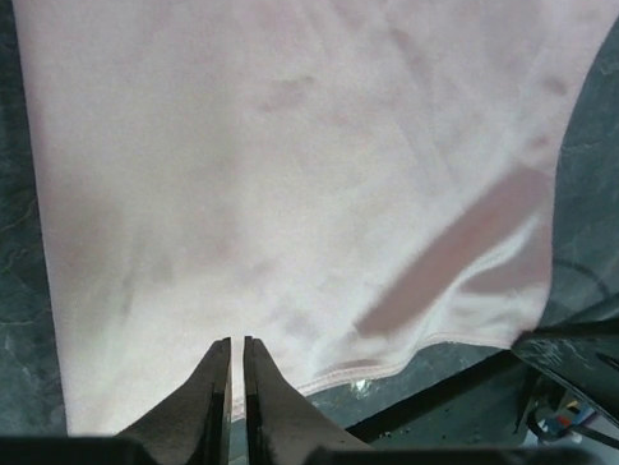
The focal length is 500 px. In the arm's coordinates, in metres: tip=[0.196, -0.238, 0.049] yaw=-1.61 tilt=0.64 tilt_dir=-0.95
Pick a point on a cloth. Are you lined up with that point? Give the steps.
Cloth: pixel (306, 166)
Where the gripper would land, going straight down: (179, 294)
Error right in the image: about 0.053 m
Error up in the image: about 0.039 m
Image right, in the arm's axes = (cos(yaw), sin(yaw)) = (cos(-1.61), sin(-1.61)) = (-0.039, -0.999)
Image up, in the arm's axes = (-sin(yaw), cos(yaw)) = (0.999, -0.039)
Move = error right * image right + error up * image up = 0.053 * (-0.039, -0.999) + 0.039 * (0.999, -0.039) = (0.037, -0.054) m
New position = tip + move = (0.196, -0.238) + (0.037, -0.054) = (0.233, -0.292) m
Distance to move = sqrt(0.037^2 + (-0.054)^2) = 0.065 m
Lined up (within 0.02 m)? 0.065 >= 0.02, so no
